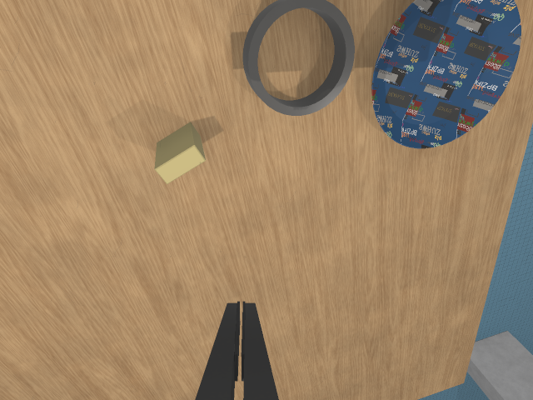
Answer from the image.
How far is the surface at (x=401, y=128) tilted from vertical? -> 58°
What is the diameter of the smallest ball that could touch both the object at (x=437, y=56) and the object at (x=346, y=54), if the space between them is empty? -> 2.5 cm
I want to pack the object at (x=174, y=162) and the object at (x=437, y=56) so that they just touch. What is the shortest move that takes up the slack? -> 16.2 cm
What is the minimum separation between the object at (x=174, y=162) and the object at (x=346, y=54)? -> 6.2 cm
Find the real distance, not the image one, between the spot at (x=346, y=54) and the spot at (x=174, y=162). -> 16.8 cm
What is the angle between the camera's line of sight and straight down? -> 33°
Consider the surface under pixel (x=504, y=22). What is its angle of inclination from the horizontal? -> 34°
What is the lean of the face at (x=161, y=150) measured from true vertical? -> 0°
